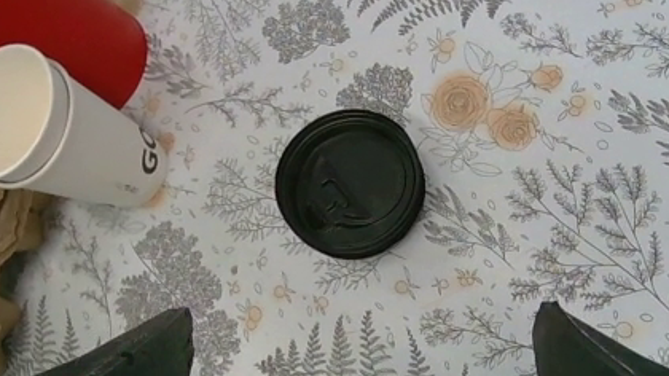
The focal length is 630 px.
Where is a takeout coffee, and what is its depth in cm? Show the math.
Position in the image: (349, 184)
Opposite edges: (312, 121), (388, 248)
Apparent size = √((388 − 312)² + (248 − 121)²) = 148 px
Actual size ≈ 9.7 cm
Distance from the camera = focal length × actual size / apparent size = 630 × 9.7 / 148 = 41.3 cm
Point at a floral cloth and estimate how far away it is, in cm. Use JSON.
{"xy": [655, 45], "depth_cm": 37.6}
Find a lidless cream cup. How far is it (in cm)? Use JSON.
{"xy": [34, 125], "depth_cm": 37.7}
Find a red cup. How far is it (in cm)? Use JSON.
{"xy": [50, 21], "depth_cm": 43.7}
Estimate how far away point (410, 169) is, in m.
0.387
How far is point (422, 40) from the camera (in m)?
0.434
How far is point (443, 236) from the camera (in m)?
0.401
